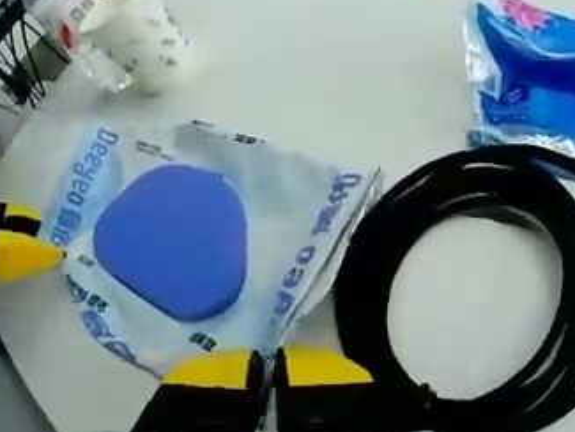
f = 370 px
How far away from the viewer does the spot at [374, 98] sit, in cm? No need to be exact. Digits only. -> 19
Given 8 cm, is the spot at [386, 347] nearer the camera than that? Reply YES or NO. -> NO
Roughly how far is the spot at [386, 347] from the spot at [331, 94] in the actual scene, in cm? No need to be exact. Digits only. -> 14
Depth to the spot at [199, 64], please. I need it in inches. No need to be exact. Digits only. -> 11
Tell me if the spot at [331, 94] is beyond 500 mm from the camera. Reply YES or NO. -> NO
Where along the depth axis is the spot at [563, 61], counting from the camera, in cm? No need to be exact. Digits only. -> 12
